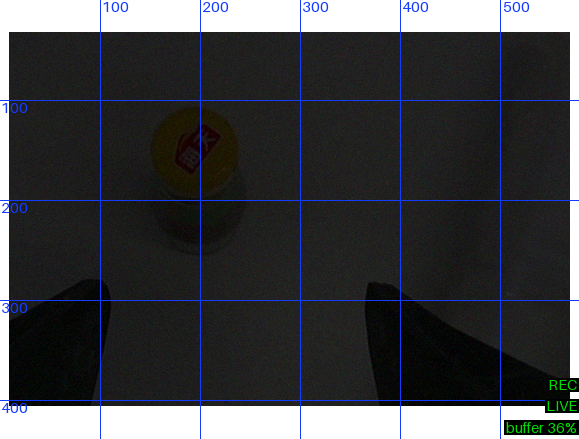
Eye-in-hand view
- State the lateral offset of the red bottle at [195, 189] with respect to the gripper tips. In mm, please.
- left 18 mm
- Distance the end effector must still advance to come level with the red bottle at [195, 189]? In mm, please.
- about 67 mm
